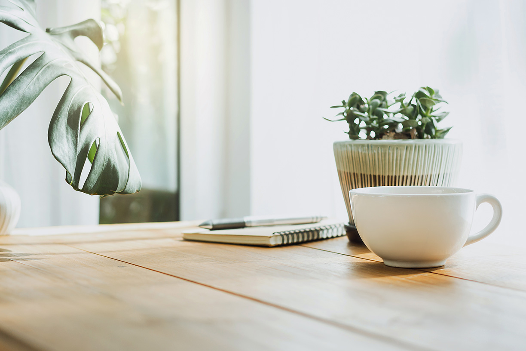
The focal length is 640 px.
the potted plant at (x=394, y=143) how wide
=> Roughly 119 millimetres.
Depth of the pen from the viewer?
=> 716 millimetres or so.
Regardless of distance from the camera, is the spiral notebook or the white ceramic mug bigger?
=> Larger one: the spiral notebook.
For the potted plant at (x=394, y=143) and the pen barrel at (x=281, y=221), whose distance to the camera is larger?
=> Probably the pen barrel.
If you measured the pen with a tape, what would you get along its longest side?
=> I'd guess 142 millimetres.
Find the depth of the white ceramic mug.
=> Approximately 523 millimetres.
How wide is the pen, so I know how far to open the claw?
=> 9 millimetres or so.
